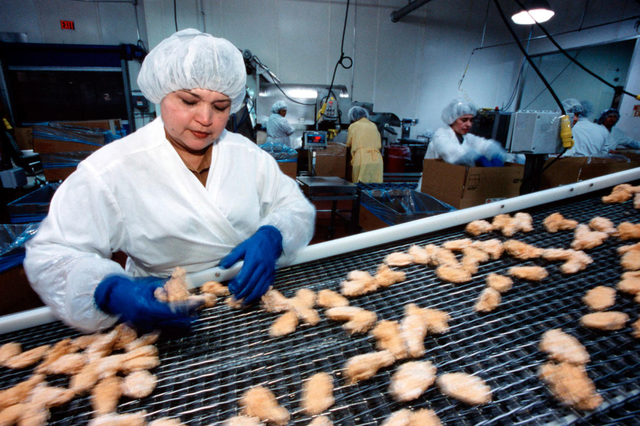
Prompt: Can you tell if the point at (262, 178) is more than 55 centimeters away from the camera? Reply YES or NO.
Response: YES

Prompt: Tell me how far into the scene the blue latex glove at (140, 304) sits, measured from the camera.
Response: 73.6 centimeters

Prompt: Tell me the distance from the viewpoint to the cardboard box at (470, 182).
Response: 192.0 centimeters

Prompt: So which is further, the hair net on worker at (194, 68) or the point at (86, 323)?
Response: the hair net on worker at (194, 68)

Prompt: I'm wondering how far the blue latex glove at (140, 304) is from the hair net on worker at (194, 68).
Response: 58.6 centimeters

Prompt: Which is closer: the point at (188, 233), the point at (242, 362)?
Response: the point at (242, 362)

